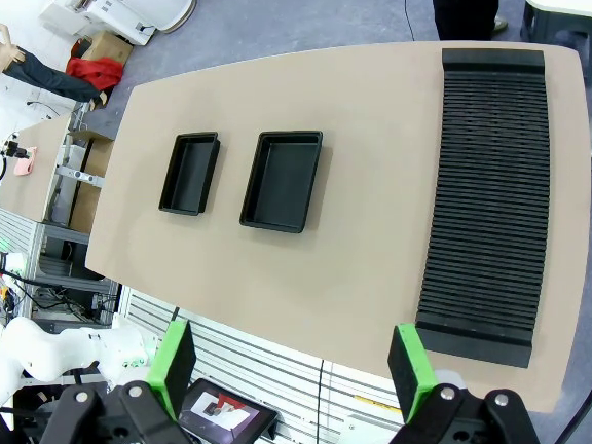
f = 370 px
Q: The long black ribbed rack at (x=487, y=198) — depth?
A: Approx. 19.4 in
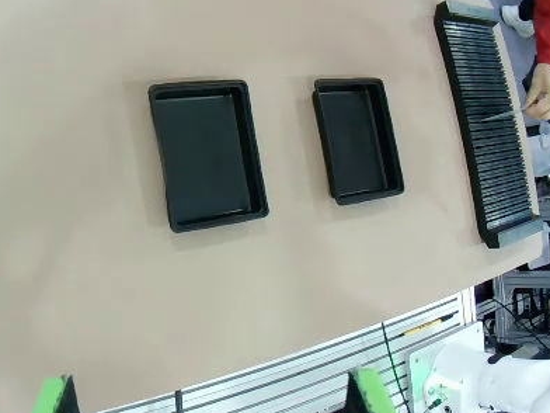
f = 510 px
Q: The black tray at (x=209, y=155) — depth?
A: Approx. 26.4 in
